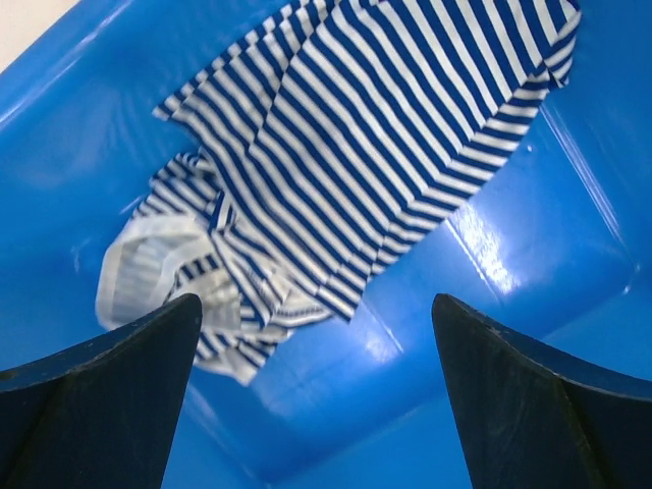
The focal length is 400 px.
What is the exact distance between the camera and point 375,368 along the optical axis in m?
0.28

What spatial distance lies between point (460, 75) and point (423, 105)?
0.02m

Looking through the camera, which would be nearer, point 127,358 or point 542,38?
point 127,358

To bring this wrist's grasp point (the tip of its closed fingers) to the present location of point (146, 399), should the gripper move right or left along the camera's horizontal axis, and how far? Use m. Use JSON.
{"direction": "left", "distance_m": 0.043}

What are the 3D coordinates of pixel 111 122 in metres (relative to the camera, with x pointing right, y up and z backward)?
(-0.095, 0.055, -0.174)

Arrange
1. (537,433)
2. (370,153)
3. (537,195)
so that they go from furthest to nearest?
(537,195) > (370,153) > (537,433)

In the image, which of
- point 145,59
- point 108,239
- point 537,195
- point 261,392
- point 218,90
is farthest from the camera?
point 261,392

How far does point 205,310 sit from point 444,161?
0.17 m

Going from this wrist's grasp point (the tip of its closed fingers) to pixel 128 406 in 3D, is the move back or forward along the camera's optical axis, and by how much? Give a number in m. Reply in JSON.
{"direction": "back", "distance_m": 0.056}

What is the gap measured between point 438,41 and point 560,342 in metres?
0.21

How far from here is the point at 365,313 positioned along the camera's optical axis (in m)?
0.28

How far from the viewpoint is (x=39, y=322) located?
9.56 inches

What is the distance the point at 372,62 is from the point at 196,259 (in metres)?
0.16

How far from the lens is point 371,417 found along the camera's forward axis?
29.5cm

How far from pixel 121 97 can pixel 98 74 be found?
19 mm

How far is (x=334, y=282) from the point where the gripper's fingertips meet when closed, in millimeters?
99

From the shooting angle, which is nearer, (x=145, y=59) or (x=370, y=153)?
(x=145, y=59)

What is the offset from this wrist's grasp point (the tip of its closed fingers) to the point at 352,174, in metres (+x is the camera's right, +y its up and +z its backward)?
(0.018, 0.060, -0.069)

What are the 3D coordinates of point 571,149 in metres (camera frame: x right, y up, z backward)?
(0.149, 0.060, -0.240)

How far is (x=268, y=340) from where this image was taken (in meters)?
0.27

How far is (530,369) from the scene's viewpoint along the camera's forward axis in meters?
0.08

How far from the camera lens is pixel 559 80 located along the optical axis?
0.22 metres

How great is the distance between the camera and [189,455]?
0.28 meters

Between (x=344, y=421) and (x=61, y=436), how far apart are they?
255mm

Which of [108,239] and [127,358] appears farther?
[108,239]

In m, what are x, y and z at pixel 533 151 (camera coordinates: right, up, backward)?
(0.128, 0.059, -0.244)

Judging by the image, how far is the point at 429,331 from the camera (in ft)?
0.91
